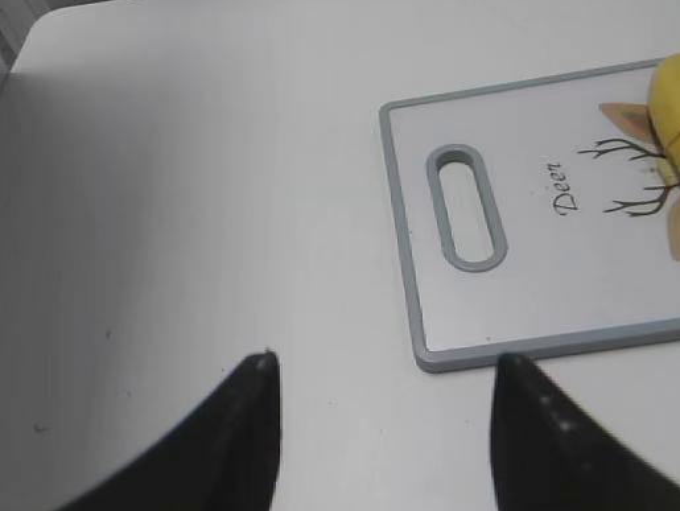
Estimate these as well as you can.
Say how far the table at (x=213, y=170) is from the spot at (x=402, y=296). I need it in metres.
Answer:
0.178
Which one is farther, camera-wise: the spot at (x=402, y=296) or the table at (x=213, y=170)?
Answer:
table at (x=213, y=170)
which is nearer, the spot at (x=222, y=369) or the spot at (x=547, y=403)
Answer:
spot at (x=547, y=403)
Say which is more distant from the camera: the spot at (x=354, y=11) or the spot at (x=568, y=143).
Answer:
spot at (x=354, y=11)
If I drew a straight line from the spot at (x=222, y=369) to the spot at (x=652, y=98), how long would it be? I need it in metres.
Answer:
0.328
